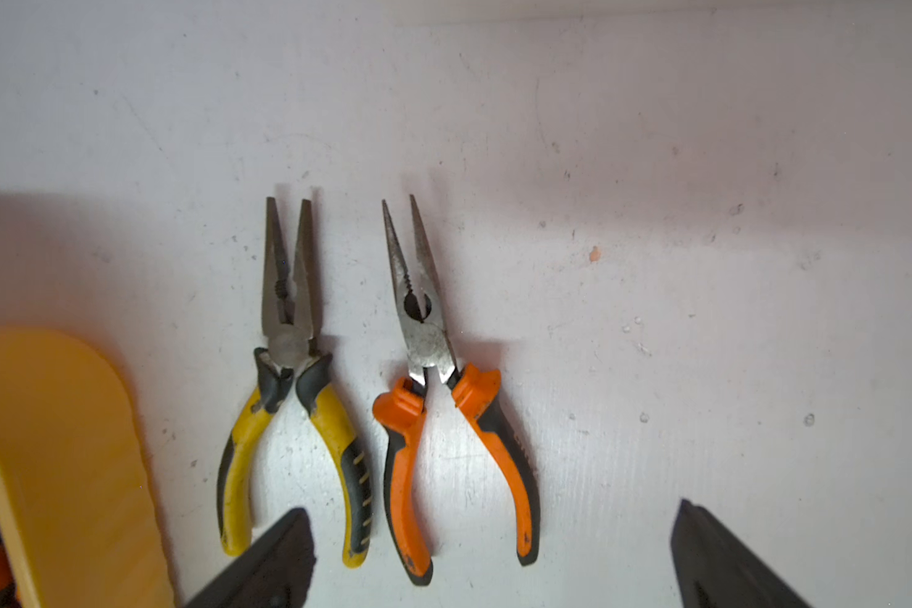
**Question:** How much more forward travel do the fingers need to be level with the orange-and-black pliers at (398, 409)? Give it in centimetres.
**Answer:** About 7.7 centimetres.

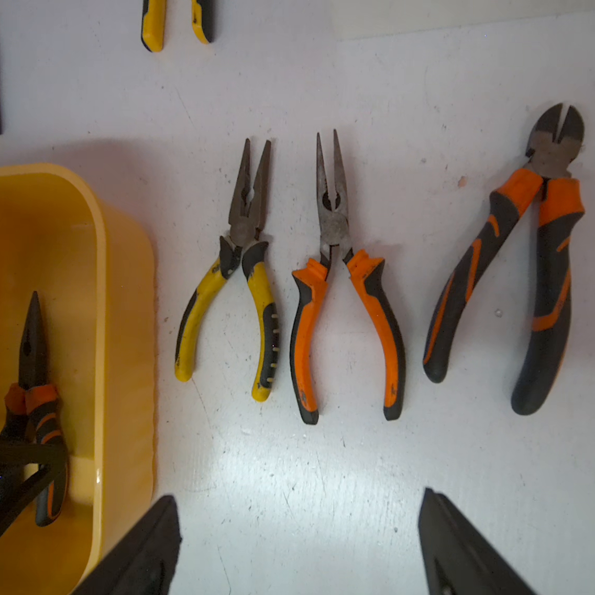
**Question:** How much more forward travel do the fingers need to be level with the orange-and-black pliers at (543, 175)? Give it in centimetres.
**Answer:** About 14.5 centimetres.

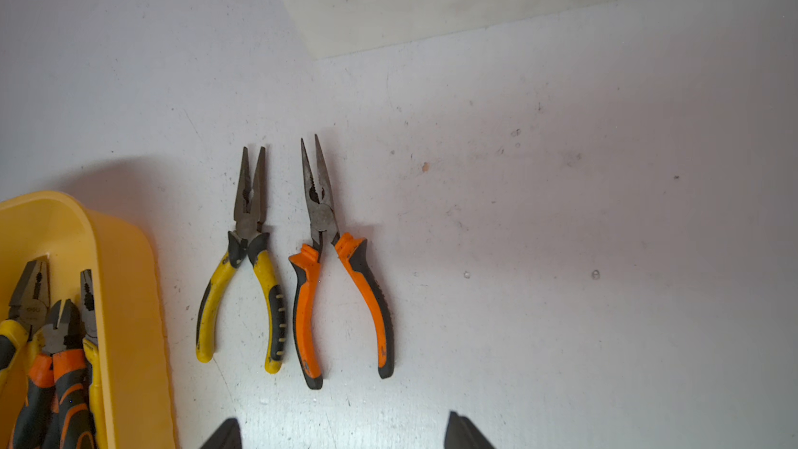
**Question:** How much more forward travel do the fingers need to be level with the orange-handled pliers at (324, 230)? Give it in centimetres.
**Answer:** About 15.2 centimetres.

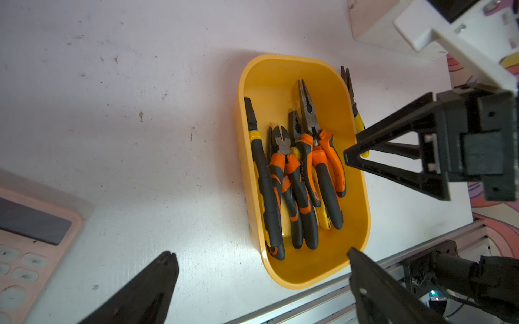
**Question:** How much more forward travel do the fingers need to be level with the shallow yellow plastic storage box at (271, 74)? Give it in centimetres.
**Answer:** About 19.3 centimetres.

